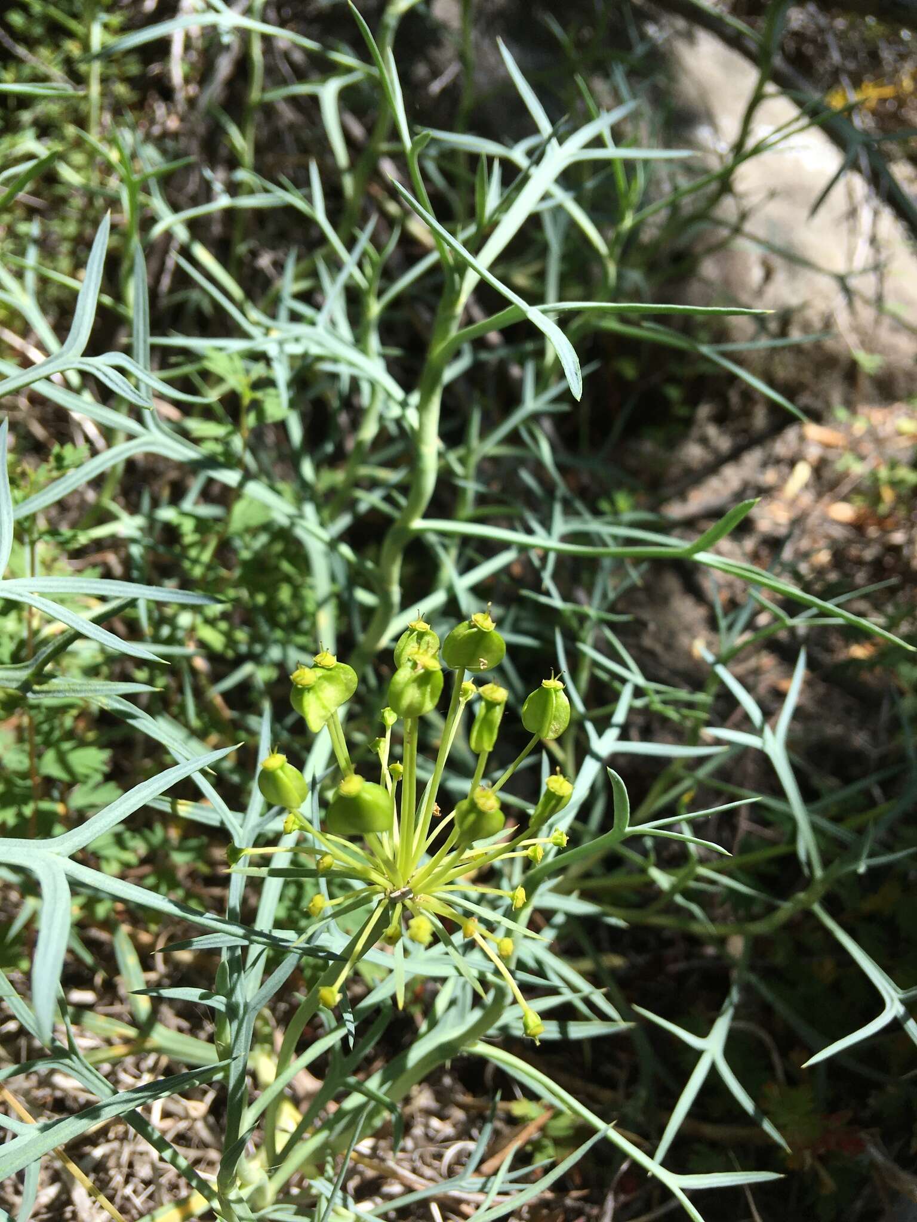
| the upright stem at <417, 481> grasp width | 6 millimetres. |
| the green seed capsule at <322, 690> real width | 9 millimetres. |
| true width of the green umbel inflorescence at <401, 810> | 60 millimetres. |
| farther from viewpoint the upright stem at <417, 481> vs the green umbel inflorescence at <401, 810> | The upright stem. |
| viewer distance to the green seed capsule at <322, 690> | 194 millimetres. |
